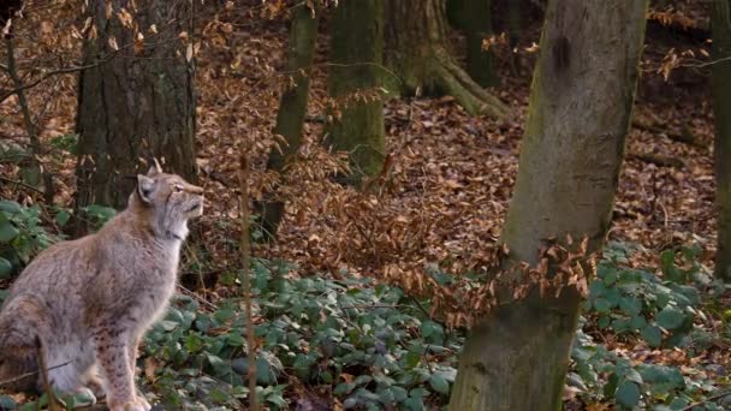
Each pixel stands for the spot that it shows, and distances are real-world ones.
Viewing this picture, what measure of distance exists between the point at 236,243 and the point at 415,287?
4257 millimetres

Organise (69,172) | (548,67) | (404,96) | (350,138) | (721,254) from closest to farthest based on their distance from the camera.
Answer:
(548,67), (69,172), (721,254), (350,138), (404,96)

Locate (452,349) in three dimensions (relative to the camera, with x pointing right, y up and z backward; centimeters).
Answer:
(60, -99, -1517)

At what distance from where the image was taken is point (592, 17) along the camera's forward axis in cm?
1091

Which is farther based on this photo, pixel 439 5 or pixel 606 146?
pixel 439 5

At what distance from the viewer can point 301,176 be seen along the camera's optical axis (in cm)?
1856

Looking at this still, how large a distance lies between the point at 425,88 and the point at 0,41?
63.0 feet

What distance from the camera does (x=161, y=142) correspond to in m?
16.5

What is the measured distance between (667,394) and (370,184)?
469cm

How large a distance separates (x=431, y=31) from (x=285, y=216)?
1493 cm

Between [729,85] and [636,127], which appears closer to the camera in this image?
[729,85]

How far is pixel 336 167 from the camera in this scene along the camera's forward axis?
60.7 ft

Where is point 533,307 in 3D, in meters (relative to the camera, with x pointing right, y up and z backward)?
(0.90, -0.55, -11.80)

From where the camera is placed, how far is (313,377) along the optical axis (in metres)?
14.4

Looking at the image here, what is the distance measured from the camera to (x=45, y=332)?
12047mm

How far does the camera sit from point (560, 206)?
37.3 feet

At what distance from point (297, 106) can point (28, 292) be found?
9.35 m

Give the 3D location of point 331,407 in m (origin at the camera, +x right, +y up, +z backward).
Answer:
(-0.22, -1.28, -13.83)

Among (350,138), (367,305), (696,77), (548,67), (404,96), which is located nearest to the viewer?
(548,67)

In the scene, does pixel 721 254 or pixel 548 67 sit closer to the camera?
pixel 548 67

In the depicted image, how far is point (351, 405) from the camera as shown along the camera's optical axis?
535 inches

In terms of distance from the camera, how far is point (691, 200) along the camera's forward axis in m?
30.7

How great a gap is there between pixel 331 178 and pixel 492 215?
2.60 metres
